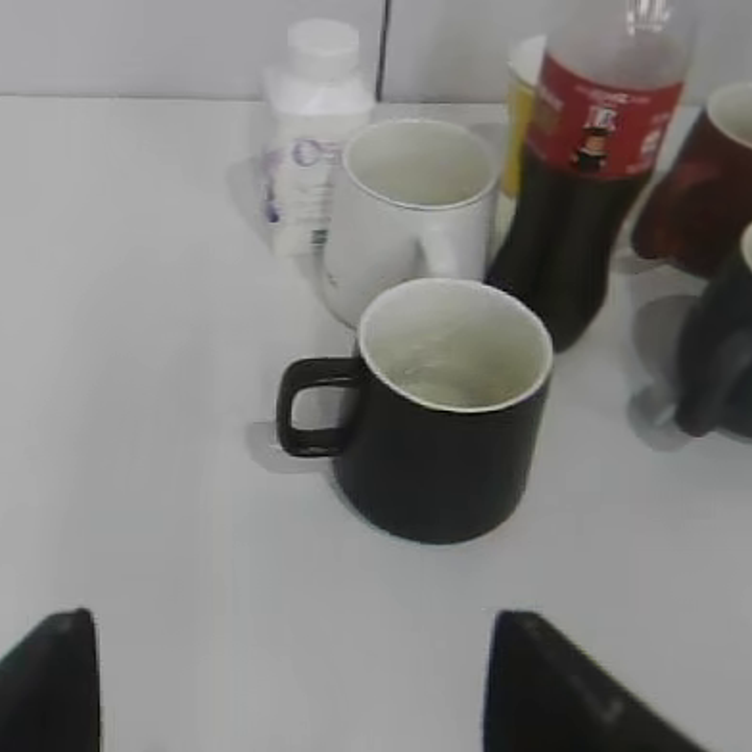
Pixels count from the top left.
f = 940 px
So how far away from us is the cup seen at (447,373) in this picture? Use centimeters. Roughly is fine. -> approx. 44 cm
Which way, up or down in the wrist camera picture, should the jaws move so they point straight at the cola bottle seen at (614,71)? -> up
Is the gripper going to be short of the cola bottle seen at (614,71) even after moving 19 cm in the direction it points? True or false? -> true
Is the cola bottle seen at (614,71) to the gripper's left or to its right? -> right
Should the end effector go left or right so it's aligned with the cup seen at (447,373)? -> right
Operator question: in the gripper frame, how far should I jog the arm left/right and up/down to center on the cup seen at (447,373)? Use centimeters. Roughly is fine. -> 8 cm to the right, 6 cm down
